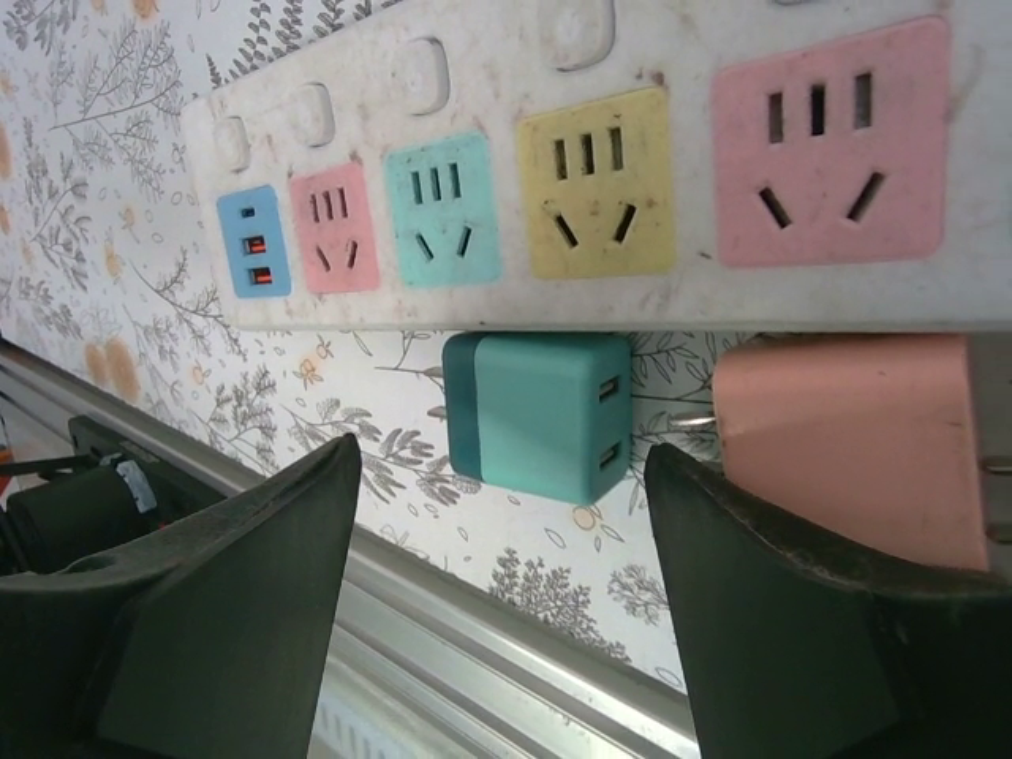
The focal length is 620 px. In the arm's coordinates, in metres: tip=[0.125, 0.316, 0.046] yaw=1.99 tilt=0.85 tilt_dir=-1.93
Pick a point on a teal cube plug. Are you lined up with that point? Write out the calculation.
Teal cube plug: pixel (536, 415)
Where the gripper would land if lowered straight down: (524, 445)
Offset right in the picture ≈ 0.003 m
Offset up in the picture ≈ 0.010 m
Picture right, in the arm's axes = (cos(yaw), sin(yaw)) = (cos(1.99), sin(1.99)) = (-0.407, 0.913)
Picture up, in the arm's axes = (-sin(yaw), cos(yaw)) = (-0.913, -0.407)
Move = offset right × picture right + offset up × picture up = 0.003 × (-0.407, 0.913) + 0.010 × (-0.913, -0.407) = (-0.010, -0.001) m
New position = tip + move = (0.125, 0.316) + (-0.010, -0.001) = (0.115, 0.315) m
Distance to move = √((-0.010)² + (-0.001)²) = 0.010 m
Lined up (within 0.02 m)? 0.010 < 0.02, so yes
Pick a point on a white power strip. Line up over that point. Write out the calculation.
White power strip: pixel (633, 204)
Where the gripper would land if lowered straight down: (524, 445)
Offset right in the picture ≈ 0.027 m
Offset up in the picture ≈ 0.059 m
Picture right, in the arm's axes = (cos(yaw), sin(yaw)) = (cos(1.99), sin(1.99)) = (-0.407, 0.913)
Picture up, in the arm's axes = (-sin(yaw), cos(yaw)) = (-0.913, -0.407)
Move = offset right × picture right + offset up × picture up = 0.027 × (-0.407, 0.913) + 0.059 × (-0.913, -0.407) = (-0.065, 0.001) m
New position = tip + move = (0.125, 0.316) + (-0.065, 0.001) = (0.060, 0.317) m
Distance to move = √((-0.065)² + 0.001²) = 0.065 m
Lined up already (within 0.02 m)? 0.065 ≥ 0.02, so no
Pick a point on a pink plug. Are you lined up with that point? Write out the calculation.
Pink plug: pixel (848, 453)
Where the gripper would land if lowered straight down: (524, 445)
Offset right in the picture ≈ 0.070 m
Offset up in the picture ≈ 0.018 m
Picture right, in the arm's axes = (cos(yaw), sin(yaw)) = (cos(1.99), sin(1.99)) = (-0.407, 0.913)
Picture up, in the arm's axes = (-sin(yaw), cos(yaw)) = (-0.913, -0.407)
Move = offset right × picture right + offset up × picture up = 0.070 × (-0.407, 0.913) + 0.018 × (-0.913, -0.407) = (-0.045, 0.057) m
New position = tip + move = (0.125, 0.316) + (-0.045, 0.057) = (0.080, 0.373) m
Distance to move = √((-0.045)² + 0.057²) = 0.073 m
Lined up (within 0.02 m)? 0.073 ≥ 0.02, so no
